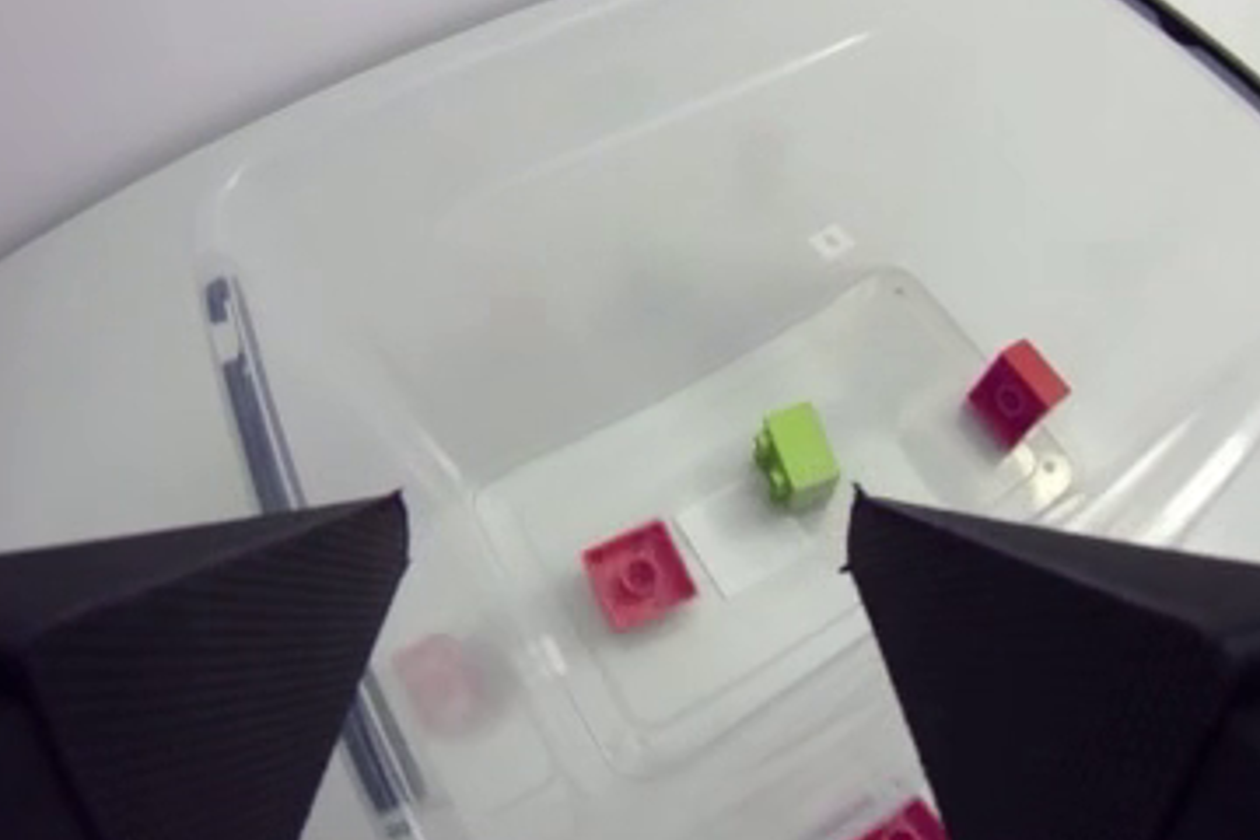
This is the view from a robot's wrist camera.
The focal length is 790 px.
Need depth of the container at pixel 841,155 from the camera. Roughly 11.3 in.
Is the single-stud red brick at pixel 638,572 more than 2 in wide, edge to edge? No.
